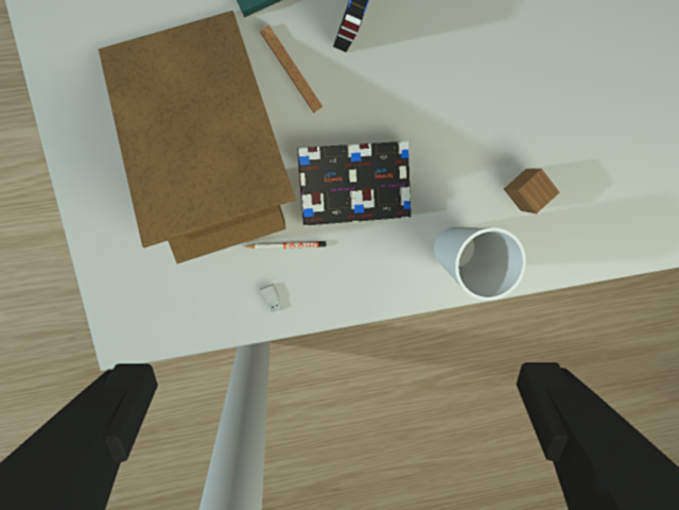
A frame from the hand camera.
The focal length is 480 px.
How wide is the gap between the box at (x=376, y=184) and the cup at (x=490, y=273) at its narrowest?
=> 44 mm
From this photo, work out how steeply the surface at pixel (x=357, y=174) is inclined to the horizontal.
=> 0 degrees
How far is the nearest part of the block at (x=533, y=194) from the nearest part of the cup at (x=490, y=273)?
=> 58 mm
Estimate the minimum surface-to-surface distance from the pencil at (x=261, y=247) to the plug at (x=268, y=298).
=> 40 mm
